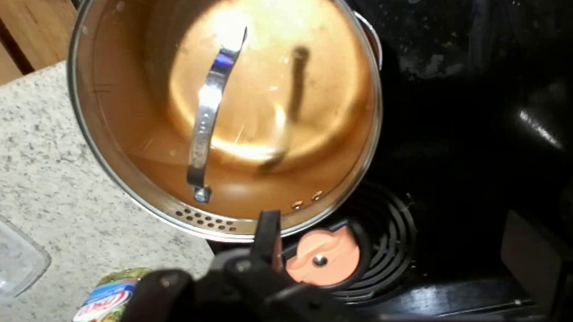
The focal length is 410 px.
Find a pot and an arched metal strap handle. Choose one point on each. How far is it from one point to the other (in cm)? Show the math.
Pot: pixel (281, 133), depth ≈ 44.8 cm
Arched metal strap handle: pixel (231, 54), depth ≈ 25.6 cm
Difference in the image plane ≈ 3.2 cm
Depth difference = 44.8 − 25.6 = 19.2 cm
Distance = √(difference in the image plane² + depth difference²) = √(3.2² + 19.2²) = 19.5 cm
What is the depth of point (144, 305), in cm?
9.7
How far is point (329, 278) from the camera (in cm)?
34.8
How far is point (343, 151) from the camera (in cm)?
42.0
